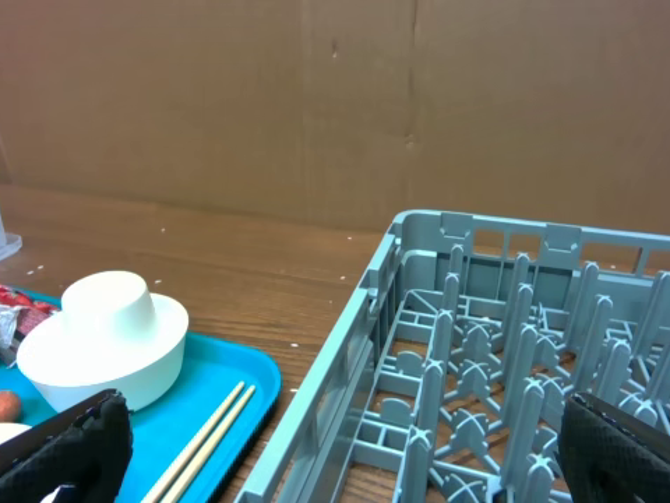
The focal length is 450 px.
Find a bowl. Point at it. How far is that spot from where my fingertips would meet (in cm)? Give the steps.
Where the fingertips would meet: pixel (342, 416), depth ≈ 9.5 cm
Bowl: pixel (106, 344), depth ≈ 32.1 cm
Ahead = object depth − fingertip depth = 32.1 − 9.5 = 22.6 cm
Right of the fingertips ≈ -16.8 cm
Down from the fingertips ≈ 3.3 cm
Straight-line distance = √(ahead² + right² + down²) = √(22.6² + (-16.8)² + 3.3²) = 28.4 cm
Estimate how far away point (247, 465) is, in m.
0.30
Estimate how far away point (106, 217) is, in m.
0.70
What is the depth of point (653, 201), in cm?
51.9
